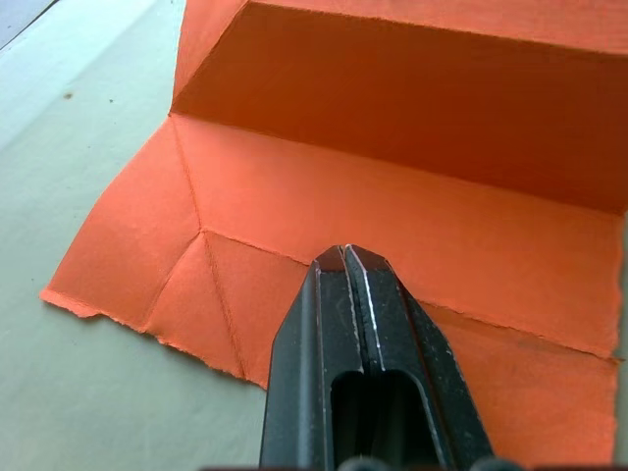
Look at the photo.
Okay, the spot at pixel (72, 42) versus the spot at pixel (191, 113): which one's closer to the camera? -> spot at pixel (191, 113)
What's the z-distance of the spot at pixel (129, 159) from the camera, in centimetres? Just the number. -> 12.9
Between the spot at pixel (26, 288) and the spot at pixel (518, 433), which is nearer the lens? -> spot at pixel (518, 433)
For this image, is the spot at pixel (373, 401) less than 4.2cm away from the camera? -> No
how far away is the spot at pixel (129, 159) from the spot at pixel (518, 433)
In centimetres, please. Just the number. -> 13.3
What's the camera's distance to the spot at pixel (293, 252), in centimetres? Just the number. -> 10.3
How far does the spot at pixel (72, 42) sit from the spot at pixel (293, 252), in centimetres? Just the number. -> 15.4
